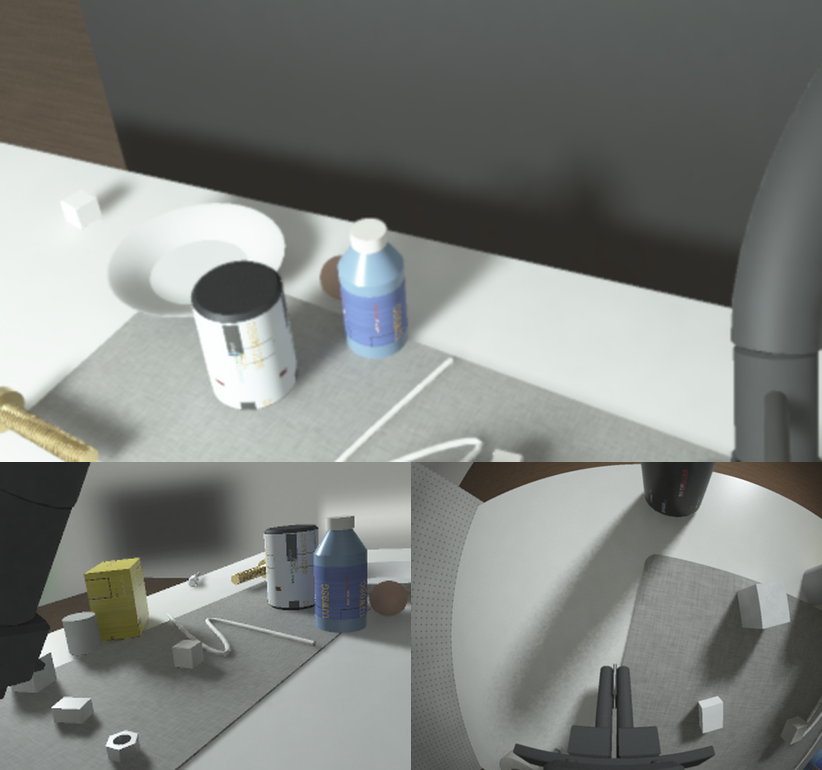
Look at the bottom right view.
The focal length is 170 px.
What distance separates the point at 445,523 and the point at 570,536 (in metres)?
0.226

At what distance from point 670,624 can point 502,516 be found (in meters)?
0.243

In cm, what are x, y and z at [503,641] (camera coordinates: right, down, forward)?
(-12.4, 2.8, 15.8)

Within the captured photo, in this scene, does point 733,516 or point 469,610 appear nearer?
point 733,516

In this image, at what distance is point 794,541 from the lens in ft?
0.327

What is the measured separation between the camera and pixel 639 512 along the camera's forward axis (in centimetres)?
13.3

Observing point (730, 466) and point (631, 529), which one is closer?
point (631, 529)

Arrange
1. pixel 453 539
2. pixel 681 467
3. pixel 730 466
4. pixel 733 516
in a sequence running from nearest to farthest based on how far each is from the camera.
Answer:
1. pixel 681 467
2. pixel 733 516
3. pixel 453 539
4. pixel 730 466

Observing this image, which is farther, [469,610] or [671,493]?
[469,610]

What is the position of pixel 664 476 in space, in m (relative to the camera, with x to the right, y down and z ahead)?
(0.031, -0.087, 0.080)

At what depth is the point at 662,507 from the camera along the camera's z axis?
0.116 m

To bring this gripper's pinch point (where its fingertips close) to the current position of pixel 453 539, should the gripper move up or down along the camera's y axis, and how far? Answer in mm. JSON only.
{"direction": "up", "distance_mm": 161}

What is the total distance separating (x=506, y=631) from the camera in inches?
6.18

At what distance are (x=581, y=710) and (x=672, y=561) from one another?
15.0cm

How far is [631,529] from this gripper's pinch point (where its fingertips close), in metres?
0.117

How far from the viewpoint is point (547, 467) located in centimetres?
127.9

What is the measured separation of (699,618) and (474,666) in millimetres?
269

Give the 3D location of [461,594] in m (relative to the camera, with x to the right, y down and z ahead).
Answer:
(-0.228, -0.031, 0.180)

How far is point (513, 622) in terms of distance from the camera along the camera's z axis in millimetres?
155

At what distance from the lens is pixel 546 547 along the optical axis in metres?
0.150

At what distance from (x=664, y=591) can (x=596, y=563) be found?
0.199 ft

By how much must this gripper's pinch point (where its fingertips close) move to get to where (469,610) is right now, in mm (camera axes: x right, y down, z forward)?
(-200, -50, 53)

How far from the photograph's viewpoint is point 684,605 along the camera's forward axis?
123 millimetres

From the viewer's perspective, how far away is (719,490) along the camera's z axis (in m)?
0.118

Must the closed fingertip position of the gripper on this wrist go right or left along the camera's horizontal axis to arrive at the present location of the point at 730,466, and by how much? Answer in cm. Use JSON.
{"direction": "right", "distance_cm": 107.4}

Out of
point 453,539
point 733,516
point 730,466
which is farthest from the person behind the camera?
point 730,466

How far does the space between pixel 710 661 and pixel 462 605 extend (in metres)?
0.308
